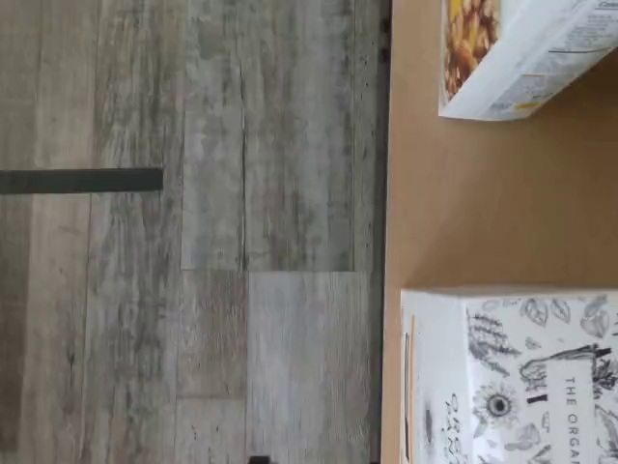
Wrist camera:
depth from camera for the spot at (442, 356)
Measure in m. About 0.231 m from the camera.
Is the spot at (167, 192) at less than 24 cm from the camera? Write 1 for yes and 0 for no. 0
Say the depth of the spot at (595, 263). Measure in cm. I'd estimate 37.5 cm.
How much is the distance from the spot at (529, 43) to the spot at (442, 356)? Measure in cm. About 14.0 cm.
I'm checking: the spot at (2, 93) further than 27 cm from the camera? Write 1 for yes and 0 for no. 1
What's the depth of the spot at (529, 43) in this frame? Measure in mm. The depth is 255 mm.
